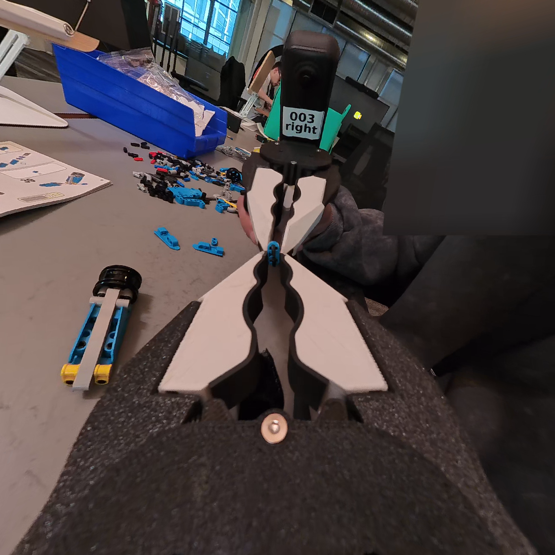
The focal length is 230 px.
From the camera's point of view, which is nearer: the point at <239, 26> or the point at <509, 249>? -> point at <509, 249>
From the camera's point of view, which is nearer: the point at <133, 207> or the point at <368, 468>? -> point at <368, 468>
From the camera's point of view, which is nearer: the point at <240, 398> or the point at <518, 316>? -> point at <240, 398>
Could you estimate how far the point at <83, 221> is from the camera (cm)? Leave out the unit. -> 25.6
